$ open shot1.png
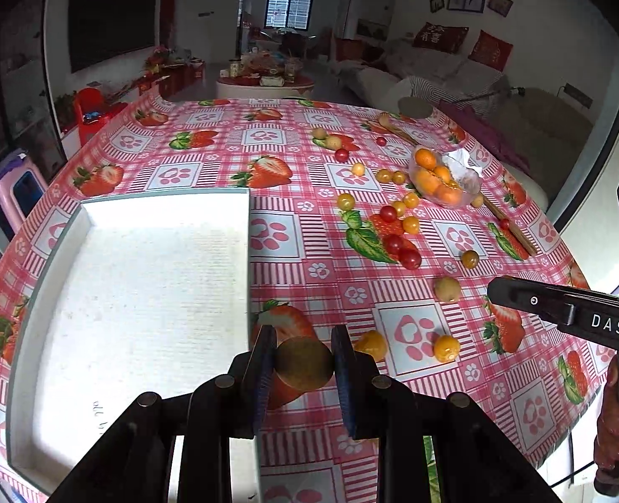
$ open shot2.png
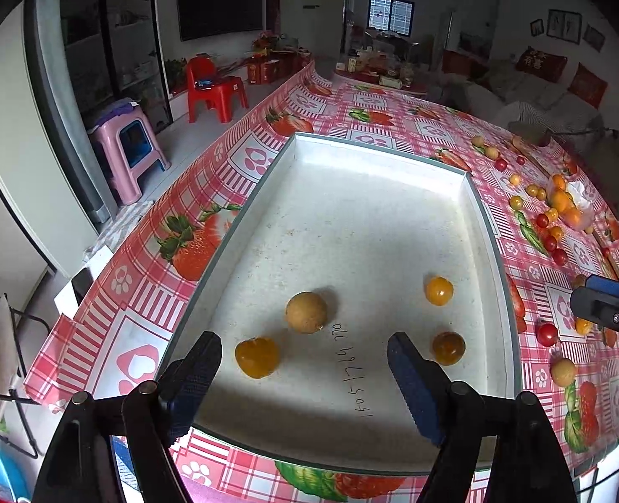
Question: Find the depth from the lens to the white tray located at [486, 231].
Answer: roughly 197 mm

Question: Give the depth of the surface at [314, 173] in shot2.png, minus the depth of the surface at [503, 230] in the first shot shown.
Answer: -73 mm

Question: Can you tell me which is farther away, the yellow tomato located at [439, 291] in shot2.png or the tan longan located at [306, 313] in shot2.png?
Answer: the yellow tomato

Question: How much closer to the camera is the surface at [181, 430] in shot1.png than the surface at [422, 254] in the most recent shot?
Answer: 154 mm

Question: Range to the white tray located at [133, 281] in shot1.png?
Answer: roughly 195 mm

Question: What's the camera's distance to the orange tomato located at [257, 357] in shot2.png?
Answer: roughly 127 mm

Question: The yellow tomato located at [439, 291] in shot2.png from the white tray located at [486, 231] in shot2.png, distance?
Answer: roughly 87 mm

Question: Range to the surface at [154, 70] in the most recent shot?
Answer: roughly 1264 mm

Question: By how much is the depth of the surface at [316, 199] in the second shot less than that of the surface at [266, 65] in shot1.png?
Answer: 1287 mm

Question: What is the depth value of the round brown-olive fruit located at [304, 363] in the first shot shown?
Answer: roughly 103 mm

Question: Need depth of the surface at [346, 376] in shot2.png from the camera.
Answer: roughly 142 mm

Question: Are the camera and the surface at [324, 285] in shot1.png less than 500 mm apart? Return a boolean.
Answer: true

